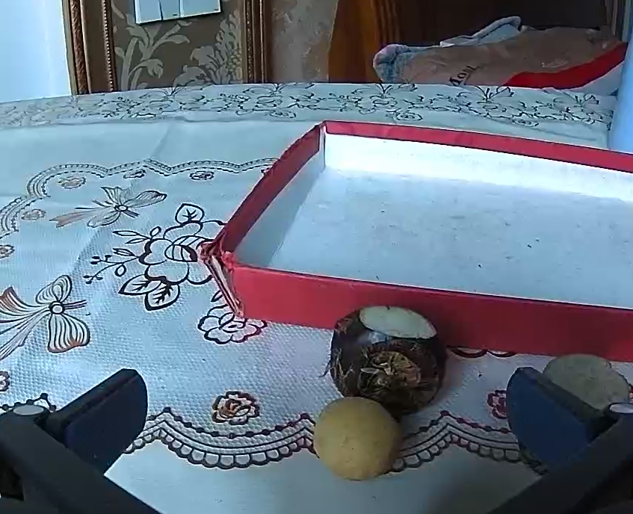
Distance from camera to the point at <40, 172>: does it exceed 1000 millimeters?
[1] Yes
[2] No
[2] No
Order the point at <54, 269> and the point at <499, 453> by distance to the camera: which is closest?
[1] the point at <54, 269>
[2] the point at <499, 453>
[2] the point at <499, 453>
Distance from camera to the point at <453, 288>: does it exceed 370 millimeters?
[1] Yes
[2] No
[2] No
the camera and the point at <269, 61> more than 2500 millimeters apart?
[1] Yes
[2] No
[2] No
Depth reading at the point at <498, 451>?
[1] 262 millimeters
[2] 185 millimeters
[2] 185 millimeters
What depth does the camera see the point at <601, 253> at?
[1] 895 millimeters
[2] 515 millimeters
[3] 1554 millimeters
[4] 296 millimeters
[4] 296 millimeters
